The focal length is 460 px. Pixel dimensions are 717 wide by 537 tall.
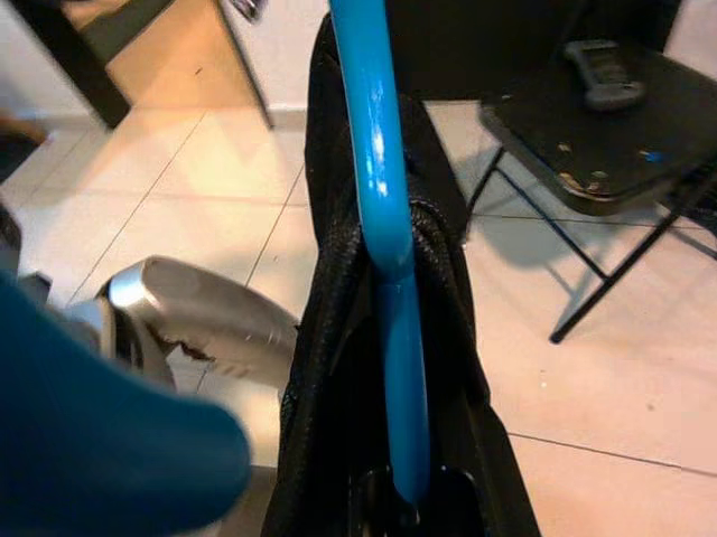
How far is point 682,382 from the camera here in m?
0.853

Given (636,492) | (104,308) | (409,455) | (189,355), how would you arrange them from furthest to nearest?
(636,492) > (189,355) > (104,308) > (409,455)

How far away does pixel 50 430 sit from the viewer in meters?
0.122

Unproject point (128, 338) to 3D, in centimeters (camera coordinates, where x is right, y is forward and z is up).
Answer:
(-18.3, 36.0, -6.2)

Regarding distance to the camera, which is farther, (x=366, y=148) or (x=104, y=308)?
(x=104, y=308)

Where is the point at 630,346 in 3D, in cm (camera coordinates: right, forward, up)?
(54.9, 90.8, -17.2)

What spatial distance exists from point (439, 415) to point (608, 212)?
762 mm

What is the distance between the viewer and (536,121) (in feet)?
2.735

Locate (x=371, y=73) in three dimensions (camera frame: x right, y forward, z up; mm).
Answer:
(2, 63, 26)

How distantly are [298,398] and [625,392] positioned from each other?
0.980 m

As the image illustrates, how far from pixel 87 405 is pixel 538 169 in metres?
0.781

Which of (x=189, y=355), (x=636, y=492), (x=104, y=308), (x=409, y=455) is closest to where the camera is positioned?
(x=409, y=455)

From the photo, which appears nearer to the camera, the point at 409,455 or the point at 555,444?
the point at 409,455

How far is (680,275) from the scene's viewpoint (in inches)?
38.30

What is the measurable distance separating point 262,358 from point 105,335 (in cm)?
18.2

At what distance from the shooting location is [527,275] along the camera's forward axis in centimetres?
105.4

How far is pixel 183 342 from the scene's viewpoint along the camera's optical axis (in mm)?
439

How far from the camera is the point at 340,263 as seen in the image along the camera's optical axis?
0.065 m

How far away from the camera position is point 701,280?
3.139 ft

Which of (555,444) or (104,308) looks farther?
(555,444)

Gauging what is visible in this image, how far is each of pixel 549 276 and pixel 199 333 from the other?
84.7cm

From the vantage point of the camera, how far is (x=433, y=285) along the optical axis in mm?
68

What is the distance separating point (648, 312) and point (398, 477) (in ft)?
3.502
